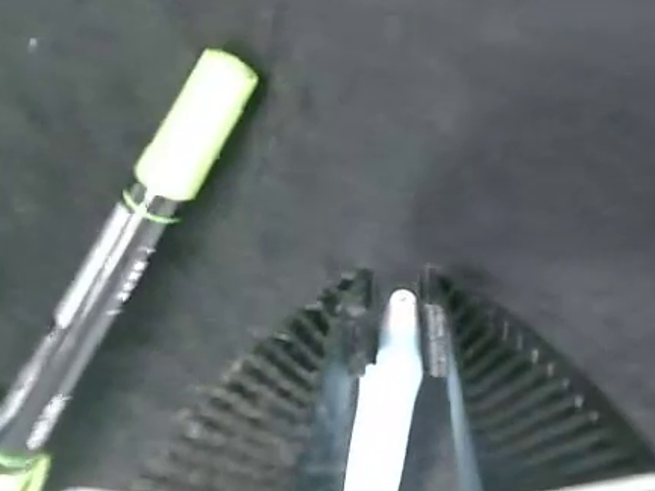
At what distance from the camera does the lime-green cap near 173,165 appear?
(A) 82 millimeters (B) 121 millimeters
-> (B) 121 millimeters
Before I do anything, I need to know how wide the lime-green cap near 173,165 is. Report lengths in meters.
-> 0.010 meters
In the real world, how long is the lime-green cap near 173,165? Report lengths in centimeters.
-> 2.8 centimeters
